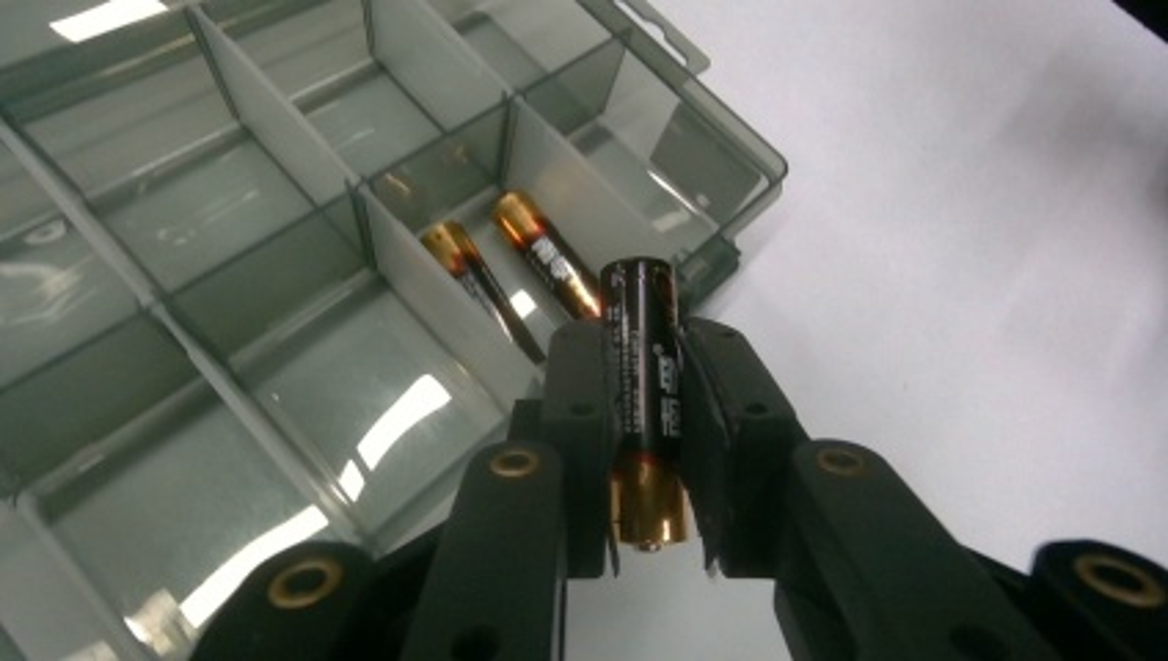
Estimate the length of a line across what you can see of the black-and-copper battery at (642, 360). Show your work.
True span ≈ 4.3 cm
Opposite edges: (638, 259), (652, 548)
Apparent span = sqrt((652 - 638)^2 + (548 - 259)^2) = 289 px
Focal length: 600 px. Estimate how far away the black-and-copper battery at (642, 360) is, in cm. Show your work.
Distance = focal length * true span / apparent span = 600 * 4.3 / 289 = 8.9 cm
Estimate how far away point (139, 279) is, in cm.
12.0
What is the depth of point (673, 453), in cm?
9.1
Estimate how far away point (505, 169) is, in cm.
18.3
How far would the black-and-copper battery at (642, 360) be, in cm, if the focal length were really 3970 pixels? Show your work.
Distance = focal length * true span / apparent span = 3970 * 4.3 / 289 = 59.1 cm
